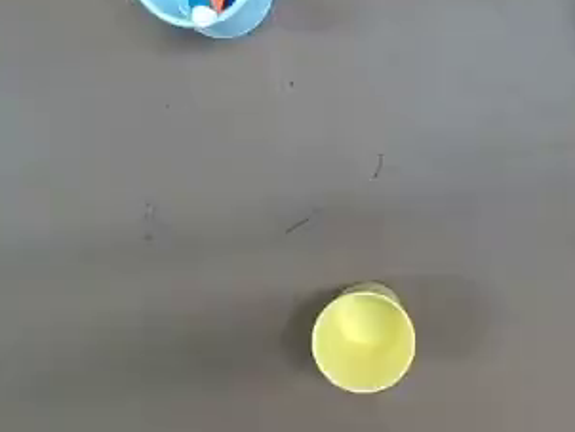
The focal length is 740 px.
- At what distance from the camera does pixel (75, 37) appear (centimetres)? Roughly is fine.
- Roughly 63 centimeters
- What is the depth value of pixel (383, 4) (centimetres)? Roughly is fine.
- Roughly 59 centimeters
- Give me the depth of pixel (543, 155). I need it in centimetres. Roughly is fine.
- Roughly 58 centimeters
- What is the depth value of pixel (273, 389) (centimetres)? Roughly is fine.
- Roughly 65 centimeters
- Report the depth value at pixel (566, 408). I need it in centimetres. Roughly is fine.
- Roughly 61 centimeters
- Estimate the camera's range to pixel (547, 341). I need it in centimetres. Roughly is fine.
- Roughly 60 centimeters
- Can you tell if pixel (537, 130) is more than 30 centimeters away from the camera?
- Yes
